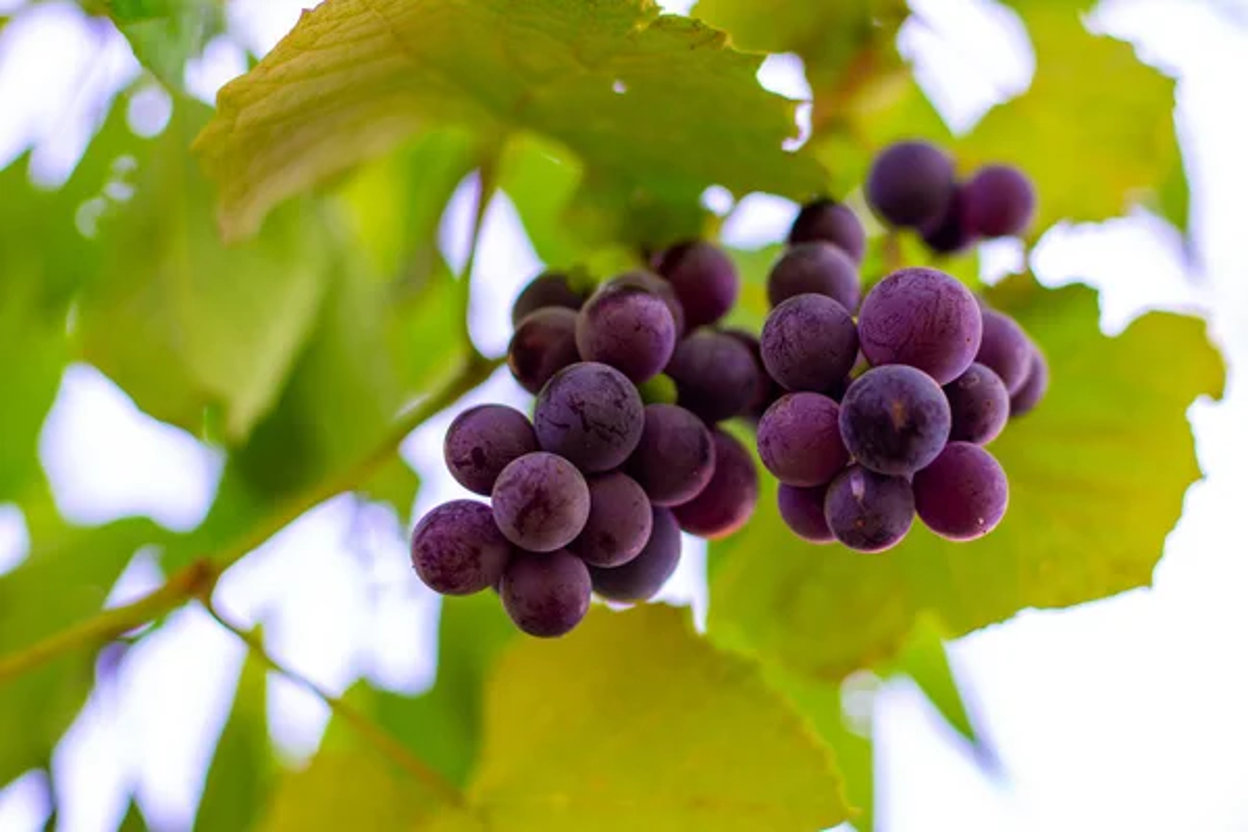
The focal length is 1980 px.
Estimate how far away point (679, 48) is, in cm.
33.1
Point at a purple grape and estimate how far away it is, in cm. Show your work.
Location: (922, 323)
Edges: (862, 308), (978, 340)
Apparent span = √((978 − 862)² + (340 − 308)²) = 120 px
Physical span ≈ 1.8 cm
Depth = focal length × physical span / apparent span = 1980 × 1.8 / 120 = 29.7 cm
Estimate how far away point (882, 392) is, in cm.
28.5
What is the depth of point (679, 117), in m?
0.356
